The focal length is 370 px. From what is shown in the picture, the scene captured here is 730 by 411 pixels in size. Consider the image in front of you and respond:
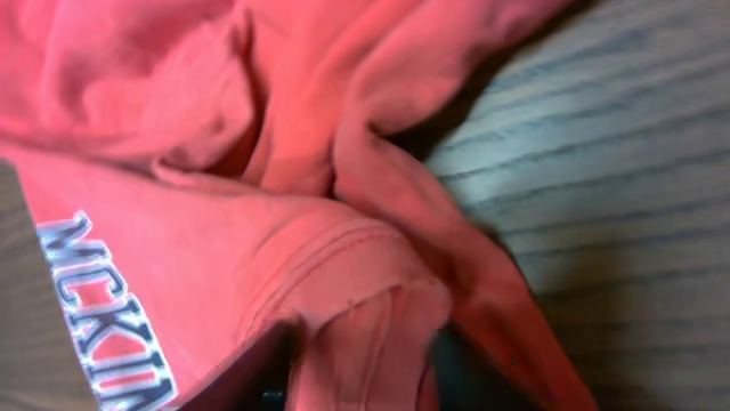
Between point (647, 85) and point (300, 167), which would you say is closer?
point (647, 85)

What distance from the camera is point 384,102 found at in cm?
11.6

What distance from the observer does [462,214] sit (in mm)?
121

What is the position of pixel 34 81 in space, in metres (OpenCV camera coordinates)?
(-0.181, -0.068, 0.202)

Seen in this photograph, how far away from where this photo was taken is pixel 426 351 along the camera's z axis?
9.1 cm

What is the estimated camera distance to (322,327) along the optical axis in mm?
91

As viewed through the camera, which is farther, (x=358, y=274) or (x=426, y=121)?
(x=426, y=121)

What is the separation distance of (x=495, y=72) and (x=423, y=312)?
79 mm

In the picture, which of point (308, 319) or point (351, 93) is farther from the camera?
point (351, 93)

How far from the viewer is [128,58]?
0.167 meters

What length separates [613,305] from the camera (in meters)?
0.104

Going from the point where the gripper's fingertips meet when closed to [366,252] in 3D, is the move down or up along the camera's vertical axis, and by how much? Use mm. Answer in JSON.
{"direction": "up", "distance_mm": 22}

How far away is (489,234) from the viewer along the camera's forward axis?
11.8 centimetres

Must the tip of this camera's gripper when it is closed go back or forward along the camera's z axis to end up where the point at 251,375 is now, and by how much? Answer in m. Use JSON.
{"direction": "back", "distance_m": 0.030}

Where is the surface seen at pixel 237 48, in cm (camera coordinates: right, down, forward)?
(-5.0, -6.3, 14.9)

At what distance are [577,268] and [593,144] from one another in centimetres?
3.7

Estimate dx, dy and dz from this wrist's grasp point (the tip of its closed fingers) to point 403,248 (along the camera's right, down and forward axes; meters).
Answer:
(0.012, -0.023, 0.006)

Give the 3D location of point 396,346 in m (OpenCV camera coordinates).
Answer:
(0.008, 0.034, 0.089)

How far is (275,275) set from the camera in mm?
109

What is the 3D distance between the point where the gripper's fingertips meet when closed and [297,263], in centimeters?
2.8

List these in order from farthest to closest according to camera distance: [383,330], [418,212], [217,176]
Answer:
1. [217,176]
2. [418,212]
3. [383,330]

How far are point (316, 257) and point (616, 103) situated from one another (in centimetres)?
9.6

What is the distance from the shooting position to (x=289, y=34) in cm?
14.1

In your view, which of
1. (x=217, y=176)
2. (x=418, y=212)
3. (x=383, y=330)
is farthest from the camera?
(x=217, y=176)

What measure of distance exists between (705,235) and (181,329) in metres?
0.177

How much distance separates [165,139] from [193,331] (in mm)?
81

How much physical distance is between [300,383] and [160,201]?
96 millimetres
